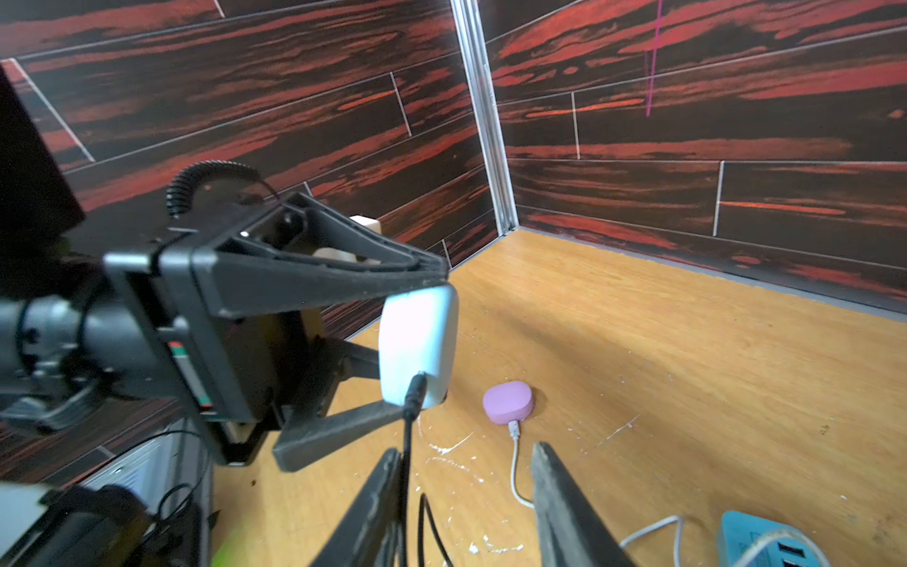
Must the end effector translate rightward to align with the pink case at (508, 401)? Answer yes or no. yes
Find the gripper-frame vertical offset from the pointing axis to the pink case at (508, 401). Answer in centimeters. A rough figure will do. down: 20 centimeters
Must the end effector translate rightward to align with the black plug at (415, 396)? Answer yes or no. no
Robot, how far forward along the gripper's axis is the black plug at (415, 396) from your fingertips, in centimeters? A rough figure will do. approximately 2 centimeters
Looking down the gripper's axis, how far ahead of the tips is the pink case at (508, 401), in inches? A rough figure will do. approximately 8 inches
